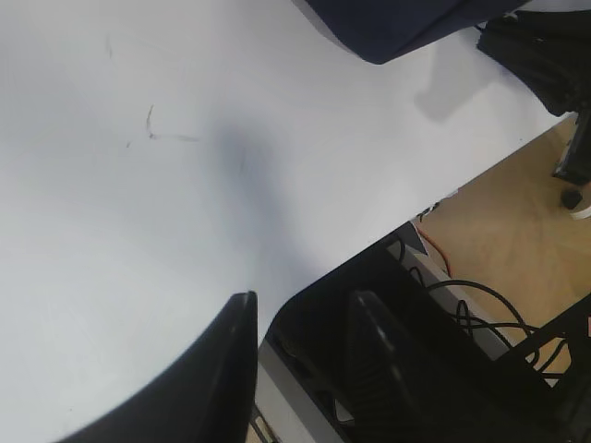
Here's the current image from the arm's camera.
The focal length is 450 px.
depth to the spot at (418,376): 0.079 metres
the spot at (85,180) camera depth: 0.296 metres
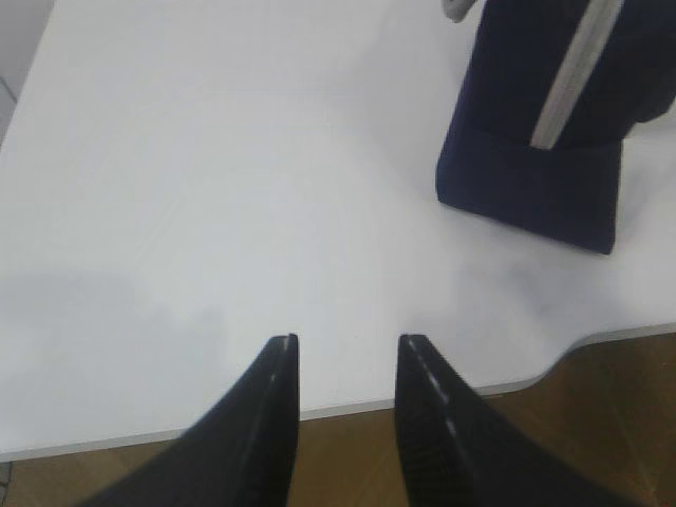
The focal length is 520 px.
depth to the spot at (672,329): 0.370 metres
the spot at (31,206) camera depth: 0.437 metres
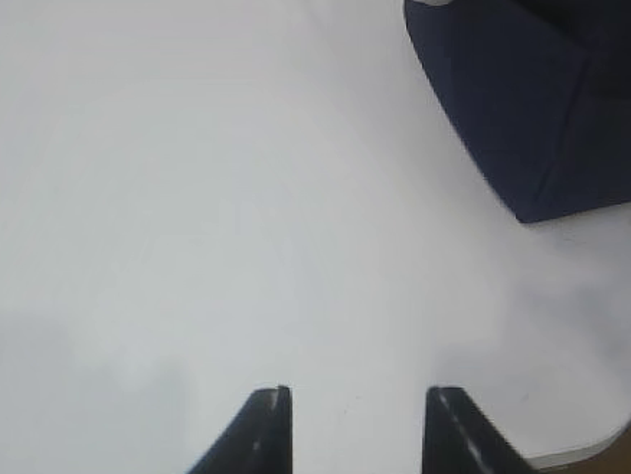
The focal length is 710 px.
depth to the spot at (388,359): 0.370 metres
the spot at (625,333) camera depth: 0.370 metres
